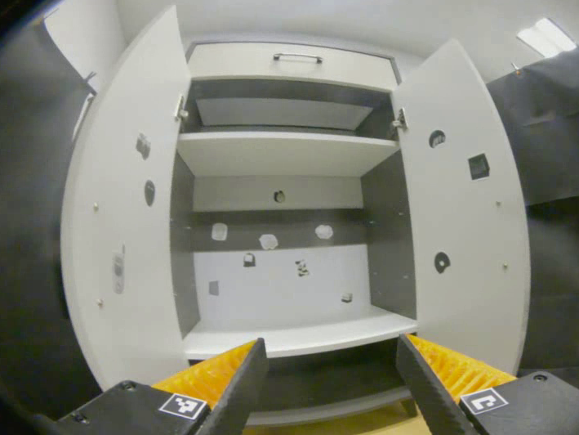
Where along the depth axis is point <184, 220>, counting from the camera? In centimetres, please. 57.2 cm
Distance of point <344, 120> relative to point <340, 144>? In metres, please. 0.224 m
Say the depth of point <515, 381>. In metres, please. 0.049 m
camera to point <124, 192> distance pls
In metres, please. 0.243 m
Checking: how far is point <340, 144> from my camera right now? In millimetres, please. 514 mm
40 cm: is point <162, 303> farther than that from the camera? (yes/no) no
